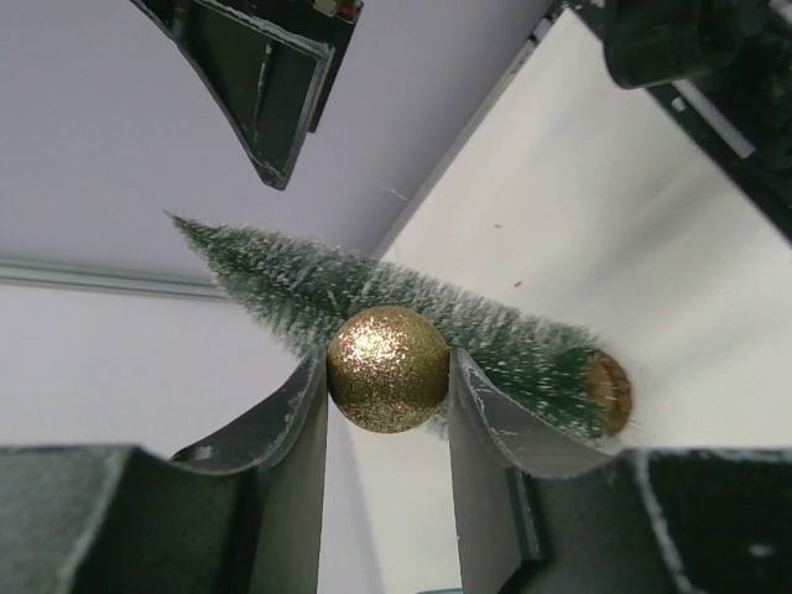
1. How big is the gap between the gripper tips and the gold glitter ball?
1.1cm
